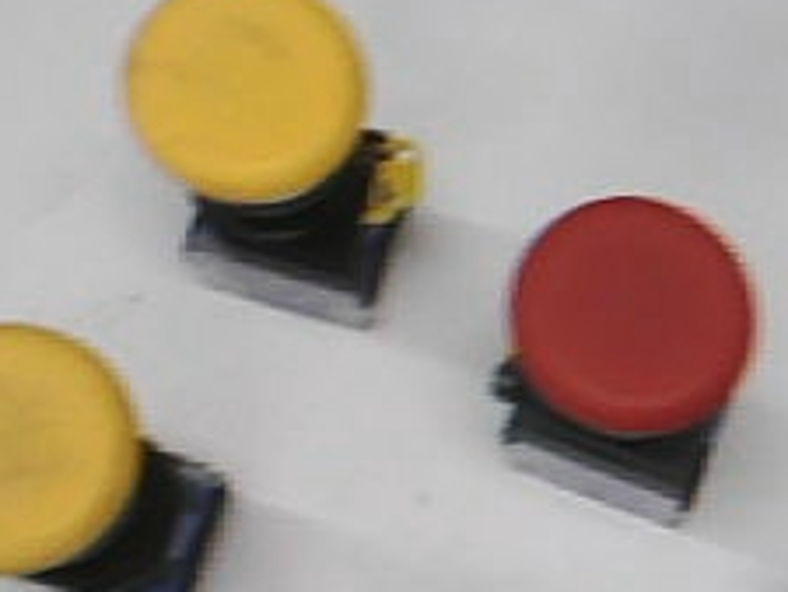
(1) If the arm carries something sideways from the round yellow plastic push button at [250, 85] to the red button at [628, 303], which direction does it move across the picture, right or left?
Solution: Right
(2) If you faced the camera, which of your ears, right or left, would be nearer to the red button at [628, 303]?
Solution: Left
